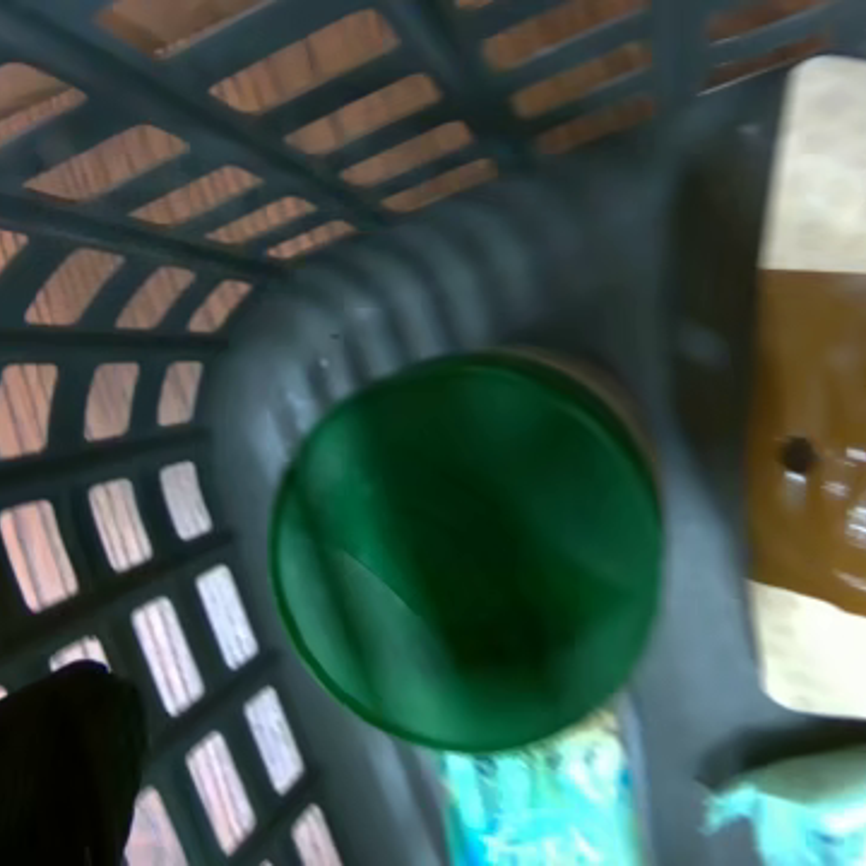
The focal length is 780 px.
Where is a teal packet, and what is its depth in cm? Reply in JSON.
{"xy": [537, 802], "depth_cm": 19.0}
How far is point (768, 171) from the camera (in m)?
0.185
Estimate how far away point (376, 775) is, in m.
0.224
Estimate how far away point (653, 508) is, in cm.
12.1
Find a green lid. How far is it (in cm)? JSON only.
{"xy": [467, 542], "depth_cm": 12.4}
